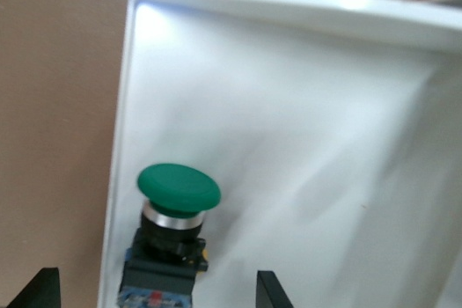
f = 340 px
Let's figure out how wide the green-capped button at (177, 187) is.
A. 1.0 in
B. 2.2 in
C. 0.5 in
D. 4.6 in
A
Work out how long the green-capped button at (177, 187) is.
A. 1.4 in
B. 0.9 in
A
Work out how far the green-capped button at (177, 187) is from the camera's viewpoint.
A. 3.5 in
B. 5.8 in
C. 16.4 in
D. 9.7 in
B
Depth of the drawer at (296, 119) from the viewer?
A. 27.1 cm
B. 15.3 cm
B
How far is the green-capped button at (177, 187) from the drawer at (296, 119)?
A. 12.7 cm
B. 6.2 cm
B
